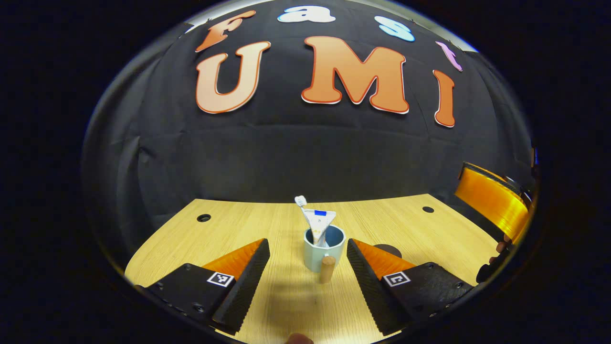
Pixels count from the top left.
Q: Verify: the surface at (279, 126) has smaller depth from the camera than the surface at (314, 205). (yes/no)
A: yes
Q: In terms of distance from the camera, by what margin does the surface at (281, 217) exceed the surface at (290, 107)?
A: approximately 8.3 cm
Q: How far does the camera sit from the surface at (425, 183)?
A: approximately 57.4 cm
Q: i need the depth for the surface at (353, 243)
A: approximately 13.1 cm
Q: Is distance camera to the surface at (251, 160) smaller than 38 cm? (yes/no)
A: no
